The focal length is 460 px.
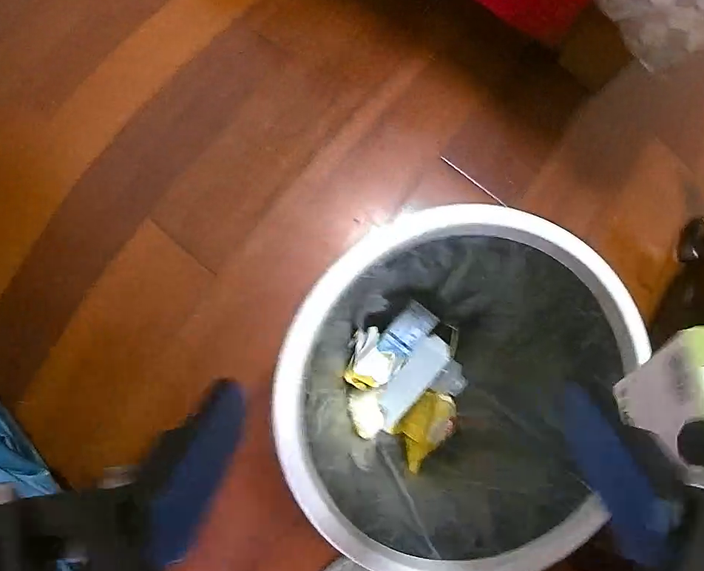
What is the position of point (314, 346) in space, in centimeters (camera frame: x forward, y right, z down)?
(25.6, -2.1, 3.4)

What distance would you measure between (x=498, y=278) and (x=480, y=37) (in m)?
0.455

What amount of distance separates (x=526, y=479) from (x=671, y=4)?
1.595ft

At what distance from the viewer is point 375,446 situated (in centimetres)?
43.9

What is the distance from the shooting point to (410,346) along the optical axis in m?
0.444

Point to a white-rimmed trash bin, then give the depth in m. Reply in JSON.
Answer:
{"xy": [474, 216], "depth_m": 0.271}

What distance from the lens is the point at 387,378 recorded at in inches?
16.85

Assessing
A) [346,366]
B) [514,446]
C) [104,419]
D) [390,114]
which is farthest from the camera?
[390,114]

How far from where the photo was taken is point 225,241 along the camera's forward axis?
53.0 centimetres

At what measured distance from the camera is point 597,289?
27.3 centimetres

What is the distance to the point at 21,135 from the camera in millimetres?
524

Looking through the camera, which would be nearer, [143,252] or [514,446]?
[514,446]

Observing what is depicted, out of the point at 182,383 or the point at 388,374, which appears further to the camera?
the point at 182,383

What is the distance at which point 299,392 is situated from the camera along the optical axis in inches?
9.78

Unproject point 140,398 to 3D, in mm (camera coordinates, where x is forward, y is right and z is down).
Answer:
(498, -259, 138)

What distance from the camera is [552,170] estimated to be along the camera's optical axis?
1.880 ft

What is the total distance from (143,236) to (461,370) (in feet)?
1.337

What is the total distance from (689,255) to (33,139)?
39.48 inches
